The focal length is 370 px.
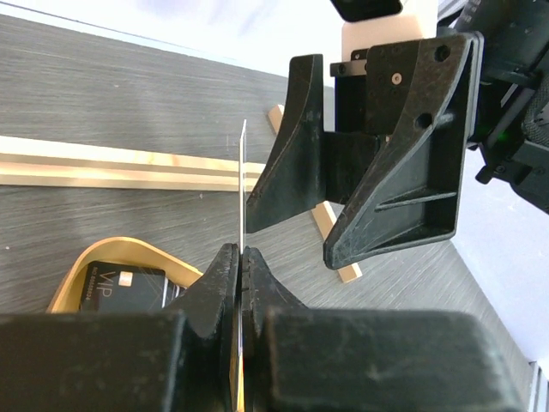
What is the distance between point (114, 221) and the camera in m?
0.297

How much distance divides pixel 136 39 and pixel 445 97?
38.9cm

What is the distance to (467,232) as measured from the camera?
33.24 inches

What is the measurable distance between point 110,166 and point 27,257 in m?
0.087

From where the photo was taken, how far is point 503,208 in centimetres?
80.4

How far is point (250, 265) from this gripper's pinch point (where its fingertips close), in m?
0.033

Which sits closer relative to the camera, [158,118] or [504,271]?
[158,118]

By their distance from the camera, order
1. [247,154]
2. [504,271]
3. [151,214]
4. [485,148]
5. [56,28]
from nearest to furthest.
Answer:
[485,148]
[151,214]
[56,28]
[247,154]
[504,271]

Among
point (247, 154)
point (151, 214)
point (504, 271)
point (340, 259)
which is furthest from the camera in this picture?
point (504, 271)

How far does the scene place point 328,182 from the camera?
26.0cm

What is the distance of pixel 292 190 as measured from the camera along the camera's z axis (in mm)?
241

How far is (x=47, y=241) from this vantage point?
252 mm

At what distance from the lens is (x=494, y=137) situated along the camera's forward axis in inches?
10.61

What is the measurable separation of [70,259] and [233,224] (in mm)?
174

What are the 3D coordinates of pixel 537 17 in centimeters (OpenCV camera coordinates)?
(15.1, -10.9, 22.6)

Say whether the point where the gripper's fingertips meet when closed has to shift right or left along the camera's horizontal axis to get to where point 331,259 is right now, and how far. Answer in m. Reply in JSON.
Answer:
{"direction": "right", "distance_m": 0.040}

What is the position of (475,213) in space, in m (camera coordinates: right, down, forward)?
(0.432, 0.016, 0.834)

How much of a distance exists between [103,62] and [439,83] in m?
0.342

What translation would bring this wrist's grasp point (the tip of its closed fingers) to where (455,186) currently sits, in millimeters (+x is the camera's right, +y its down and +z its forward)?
(107, -29, 48)

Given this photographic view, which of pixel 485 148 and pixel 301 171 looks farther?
pixel 485 148

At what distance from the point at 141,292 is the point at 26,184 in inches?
4.52

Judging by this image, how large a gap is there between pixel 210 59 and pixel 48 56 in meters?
0.246

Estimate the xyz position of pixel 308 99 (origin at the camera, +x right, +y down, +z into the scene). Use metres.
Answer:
(0.021, -0.066, 0.234)

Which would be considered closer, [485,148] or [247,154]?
[485,148]

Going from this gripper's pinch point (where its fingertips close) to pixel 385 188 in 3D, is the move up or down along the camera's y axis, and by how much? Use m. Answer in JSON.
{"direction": "up", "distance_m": 0.027}

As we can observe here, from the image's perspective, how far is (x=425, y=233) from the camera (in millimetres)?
203

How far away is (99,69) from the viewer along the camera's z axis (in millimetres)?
370
